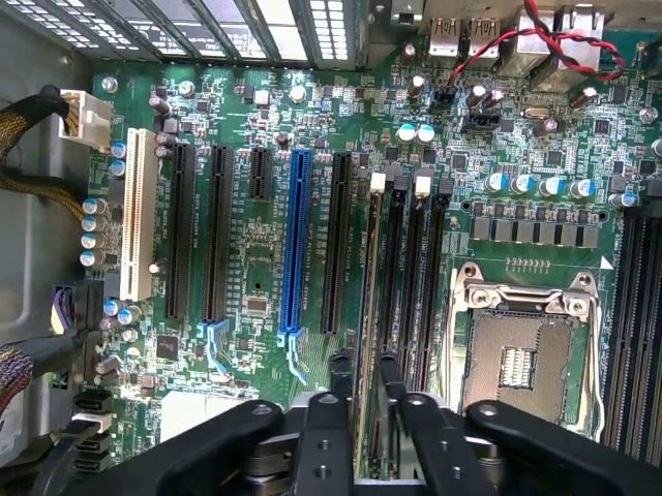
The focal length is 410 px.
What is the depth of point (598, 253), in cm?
19.9
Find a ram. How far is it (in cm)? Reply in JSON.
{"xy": [367, 280], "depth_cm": 20.7}
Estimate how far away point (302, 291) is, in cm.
21.2
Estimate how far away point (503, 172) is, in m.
0.201
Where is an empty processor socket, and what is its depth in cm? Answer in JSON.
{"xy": [517, 362], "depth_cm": 20.3}
